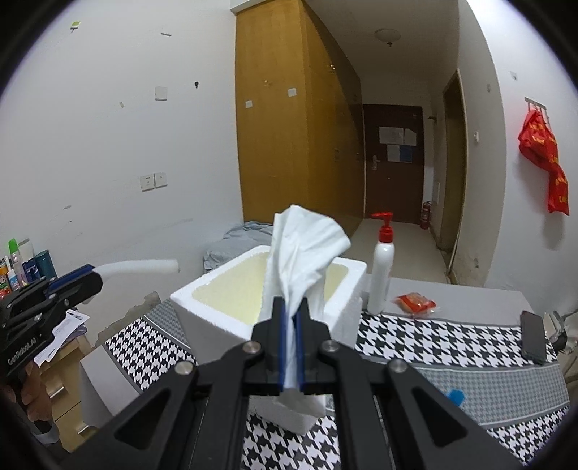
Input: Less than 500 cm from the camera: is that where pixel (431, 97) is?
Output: yes
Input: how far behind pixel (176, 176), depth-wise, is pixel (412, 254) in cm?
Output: 120.4
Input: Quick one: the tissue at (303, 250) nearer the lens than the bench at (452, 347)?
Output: yes
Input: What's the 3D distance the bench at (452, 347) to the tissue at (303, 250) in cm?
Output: 36.3
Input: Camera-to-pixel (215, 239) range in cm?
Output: 153.8
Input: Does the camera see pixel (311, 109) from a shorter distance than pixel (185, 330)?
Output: no
